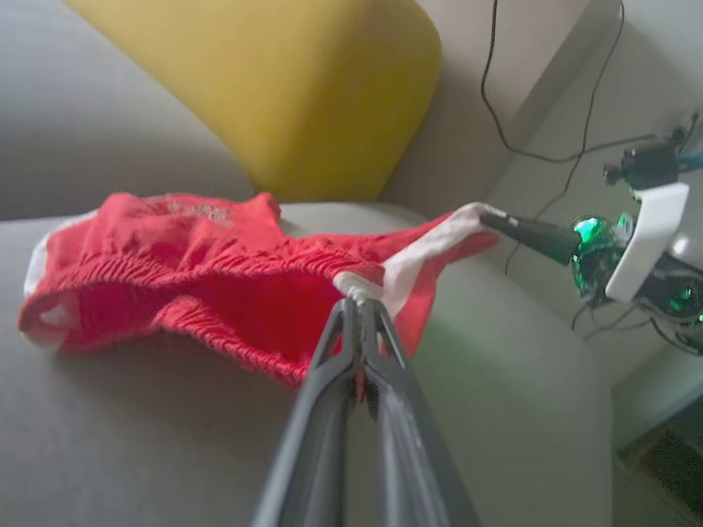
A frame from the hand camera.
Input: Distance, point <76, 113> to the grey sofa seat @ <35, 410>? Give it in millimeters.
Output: 403 mm
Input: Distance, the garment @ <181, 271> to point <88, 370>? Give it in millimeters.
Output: 72 mm
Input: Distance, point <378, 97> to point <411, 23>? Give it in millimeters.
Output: 129 mm
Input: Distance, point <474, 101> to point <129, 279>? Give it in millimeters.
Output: 742 mm
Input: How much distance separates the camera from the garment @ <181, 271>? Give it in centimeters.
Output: 17.1 cm
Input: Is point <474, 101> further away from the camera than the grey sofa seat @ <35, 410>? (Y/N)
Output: Y
